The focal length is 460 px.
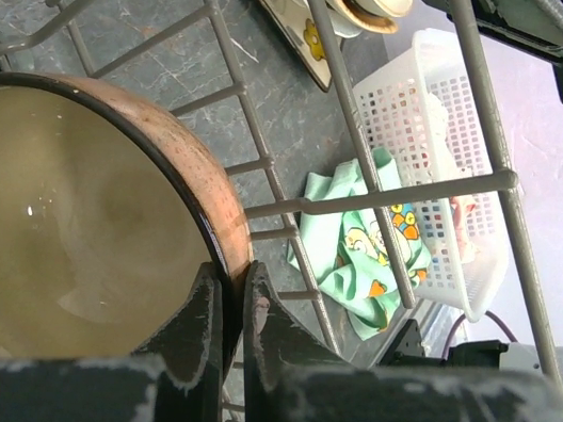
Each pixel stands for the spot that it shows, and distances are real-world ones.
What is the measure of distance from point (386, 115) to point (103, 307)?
17.65 inches

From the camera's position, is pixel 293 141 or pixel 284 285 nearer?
pixel 284 285

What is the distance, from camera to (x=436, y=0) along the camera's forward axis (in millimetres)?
160

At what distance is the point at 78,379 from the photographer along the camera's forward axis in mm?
32

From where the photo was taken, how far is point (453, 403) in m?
0.033

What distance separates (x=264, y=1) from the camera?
43.8 cm

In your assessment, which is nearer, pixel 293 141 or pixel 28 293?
pixel 28 293

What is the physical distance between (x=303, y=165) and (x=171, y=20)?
201 mm

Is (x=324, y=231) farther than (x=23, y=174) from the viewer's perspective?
Yes

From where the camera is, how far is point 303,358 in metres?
0.075

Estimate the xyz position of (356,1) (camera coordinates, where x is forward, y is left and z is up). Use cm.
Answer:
(44.8, -7.1, 20.0)

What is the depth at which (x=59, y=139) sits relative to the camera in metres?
0.171

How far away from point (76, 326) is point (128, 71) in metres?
0.201

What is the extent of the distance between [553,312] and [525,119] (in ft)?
1.047

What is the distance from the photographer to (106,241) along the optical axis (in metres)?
0.192

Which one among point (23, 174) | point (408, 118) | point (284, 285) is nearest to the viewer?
point (23, 174)

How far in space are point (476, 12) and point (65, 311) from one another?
19.3 cm

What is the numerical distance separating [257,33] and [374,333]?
1.161 ft

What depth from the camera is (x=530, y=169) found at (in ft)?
2.382

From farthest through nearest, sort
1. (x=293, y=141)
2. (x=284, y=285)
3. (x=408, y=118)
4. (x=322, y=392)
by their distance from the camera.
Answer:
1. (x=408, y=118)
2. (x=293, y=141)
3. (x=284, y=285)
4. (x=322, y=392)

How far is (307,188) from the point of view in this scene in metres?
0.482

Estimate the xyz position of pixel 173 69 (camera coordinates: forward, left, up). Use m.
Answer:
(0.359, 0.086, 0.112)

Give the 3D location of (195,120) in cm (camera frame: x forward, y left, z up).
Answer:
(37.2, 7.1, 7.4)
